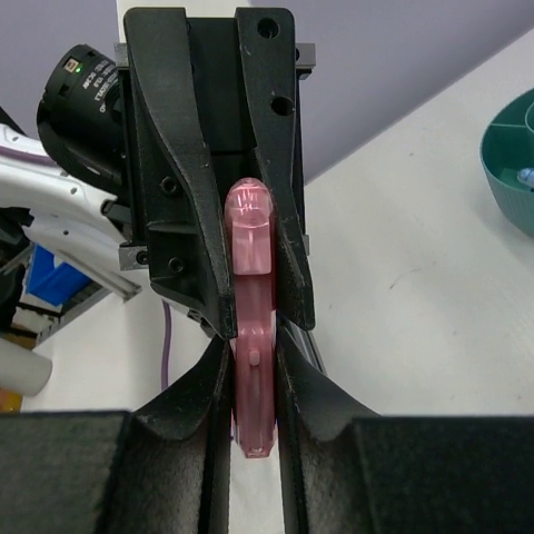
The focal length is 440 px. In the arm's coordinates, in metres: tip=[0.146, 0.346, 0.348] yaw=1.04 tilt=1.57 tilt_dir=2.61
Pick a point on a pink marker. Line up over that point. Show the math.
Pink marker: pixel (247, 206)
Going straight down, the gripper lands at: (484, 507)
Offset right in the image ≈ 0.026 m (as if seen from straight overhead; perspective puts the point's pixel left of the landing spot)
Offset up in the image ≈ 0.005 m
Image right, in the arm's axes = (cos(yaw), sin(yaw)) = (cos(1.04), sin(1.04)) = (0.506, 0.862)
Image up, in the arm's axes = (-sin(yaw), cos(yaw)) = (-0.862, 0.506)
Move = offset right × image right + offset up × image up = 0.026 × (0.506, 0.862) + 0.005 × (-0.862, 0.506) = (0.009, 0.025) m
Target = tip + move = (0.146, 0.346) + (0.009, 0.025) = (0.155, 0.371) m
Distance to move = √(0.009² + 0.025²) = 0.027 m
Lined up before the move (within 0.02 m)? 0.027 ≥ 0.02, so no
